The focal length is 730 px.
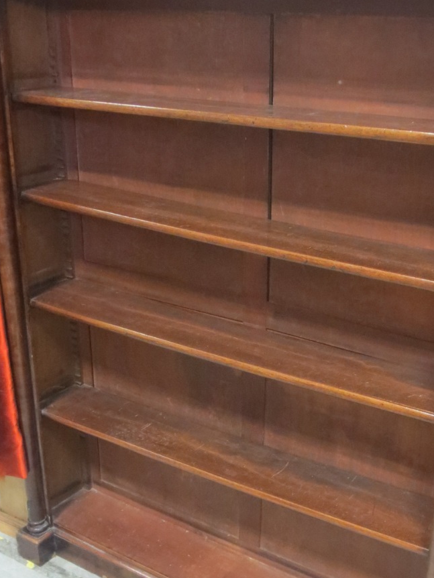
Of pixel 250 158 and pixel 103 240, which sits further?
pixel 103 240

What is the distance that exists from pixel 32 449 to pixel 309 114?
1219 mm

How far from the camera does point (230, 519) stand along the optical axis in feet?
6.50

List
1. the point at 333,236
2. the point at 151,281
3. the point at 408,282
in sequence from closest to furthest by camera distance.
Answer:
the point at 408,282
the point at 333,236
the point at 151,281

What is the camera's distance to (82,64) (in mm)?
1829

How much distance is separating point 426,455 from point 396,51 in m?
0.85

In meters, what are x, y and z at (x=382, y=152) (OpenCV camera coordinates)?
(0.33, -0.27, 1.45)

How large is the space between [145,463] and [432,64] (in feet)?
4.43

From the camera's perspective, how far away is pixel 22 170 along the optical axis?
6.00ft

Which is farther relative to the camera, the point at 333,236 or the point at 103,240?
the point at 103,240

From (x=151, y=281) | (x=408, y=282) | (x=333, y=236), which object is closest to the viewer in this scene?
(x=408, y=282)

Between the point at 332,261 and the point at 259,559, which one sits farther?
the point at 259,559

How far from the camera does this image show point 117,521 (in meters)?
2.12

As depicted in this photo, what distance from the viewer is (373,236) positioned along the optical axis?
4.91ft

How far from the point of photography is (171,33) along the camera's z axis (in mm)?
1658

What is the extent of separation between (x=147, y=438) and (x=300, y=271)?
608 mm

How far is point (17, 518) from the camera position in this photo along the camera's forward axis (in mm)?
2182

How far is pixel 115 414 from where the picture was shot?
1.99 metres

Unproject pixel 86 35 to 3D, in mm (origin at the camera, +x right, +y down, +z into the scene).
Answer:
(-311, -604, 1801)

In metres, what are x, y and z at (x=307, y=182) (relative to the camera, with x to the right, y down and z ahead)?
(0.19, -0.23, 1.56)

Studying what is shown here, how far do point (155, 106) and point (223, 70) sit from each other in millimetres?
195

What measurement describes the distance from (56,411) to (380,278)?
3.53 feet

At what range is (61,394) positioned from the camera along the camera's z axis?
2.09m
